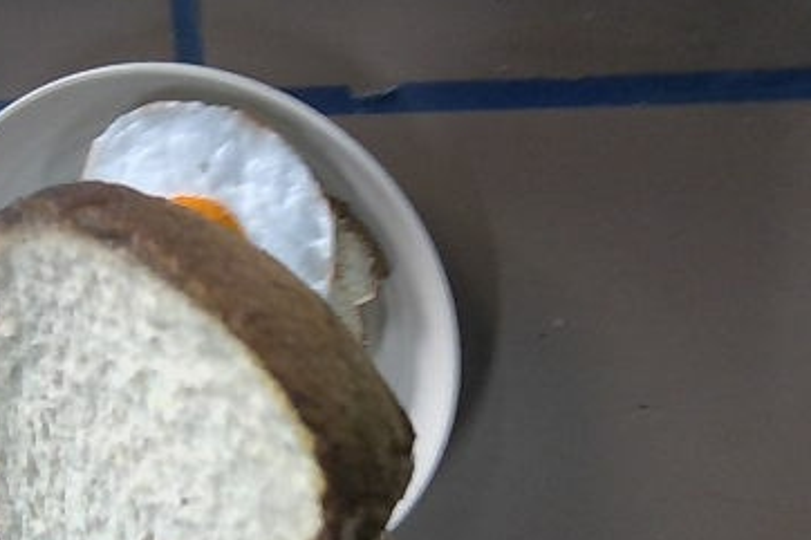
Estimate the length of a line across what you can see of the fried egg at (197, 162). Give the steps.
True span ≈ 8.1 cm
Edges: (114, 121), (335, 230)
Apparent span = sqrt((335 - 114)^2 + (230 - 121)^2) = 246 px
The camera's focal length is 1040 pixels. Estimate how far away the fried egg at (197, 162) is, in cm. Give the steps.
Distance from the camera = focal length * true span / apparent span = 1040 * 8.1 / 246 = 34.2 cm
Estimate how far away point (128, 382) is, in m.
0.161
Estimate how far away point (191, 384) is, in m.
0.150
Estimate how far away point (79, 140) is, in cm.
36.0
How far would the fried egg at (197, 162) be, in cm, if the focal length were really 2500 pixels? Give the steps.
Distance from the camera = focal length * true span / apparent span = 2500 * 8.1 / 246 = 82.3 cm
